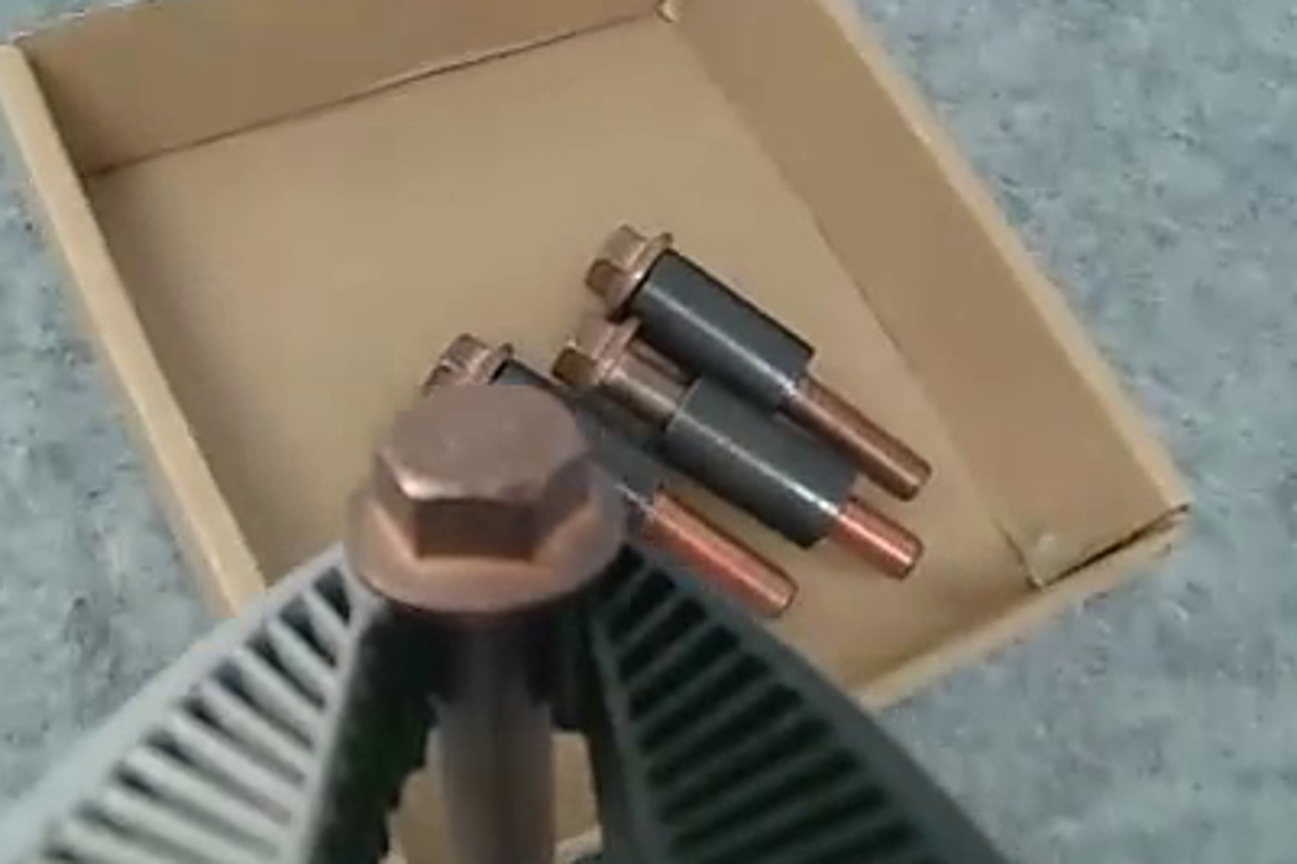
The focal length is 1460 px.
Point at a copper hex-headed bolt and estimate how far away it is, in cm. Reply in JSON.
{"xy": [690, 312], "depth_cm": 27.6}
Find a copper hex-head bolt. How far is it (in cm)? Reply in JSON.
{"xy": [483, 512], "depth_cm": 10.5}
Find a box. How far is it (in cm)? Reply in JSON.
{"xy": [302, 173], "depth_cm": 29.3}
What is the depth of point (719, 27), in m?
0.325
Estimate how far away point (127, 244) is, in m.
0.276
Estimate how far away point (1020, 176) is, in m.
0.337
